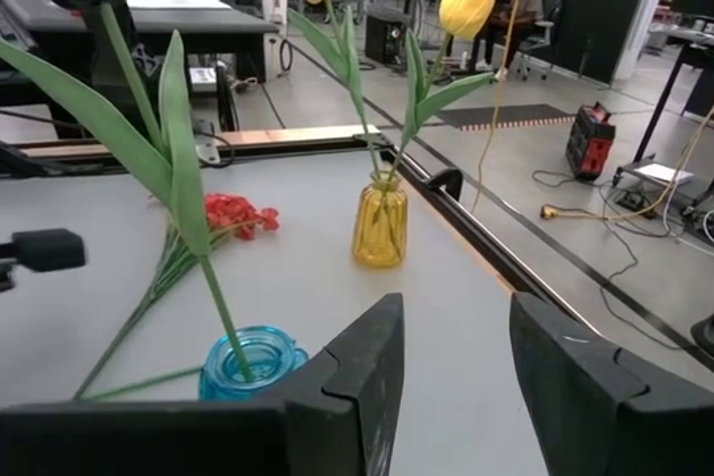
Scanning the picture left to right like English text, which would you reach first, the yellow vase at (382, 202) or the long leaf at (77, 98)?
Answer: The long leaf.
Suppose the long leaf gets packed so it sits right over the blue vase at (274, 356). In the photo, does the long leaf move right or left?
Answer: Right.
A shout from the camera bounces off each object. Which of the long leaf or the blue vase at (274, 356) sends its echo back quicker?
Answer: The long leaf.
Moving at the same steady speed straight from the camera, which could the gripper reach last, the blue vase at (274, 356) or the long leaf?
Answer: The blue vase.
